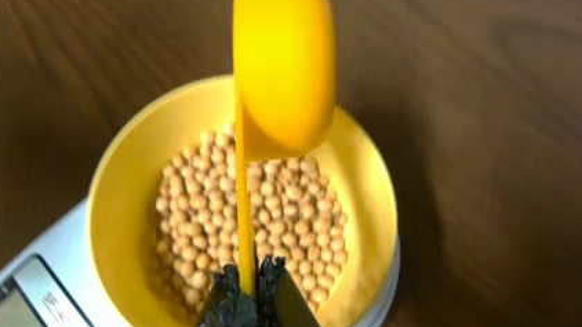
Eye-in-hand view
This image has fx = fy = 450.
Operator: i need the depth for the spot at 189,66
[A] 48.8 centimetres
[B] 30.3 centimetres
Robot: B
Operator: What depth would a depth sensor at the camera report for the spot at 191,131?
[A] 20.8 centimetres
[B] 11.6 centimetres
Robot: A
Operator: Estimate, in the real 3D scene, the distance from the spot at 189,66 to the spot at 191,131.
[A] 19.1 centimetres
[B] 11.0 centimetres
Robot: B
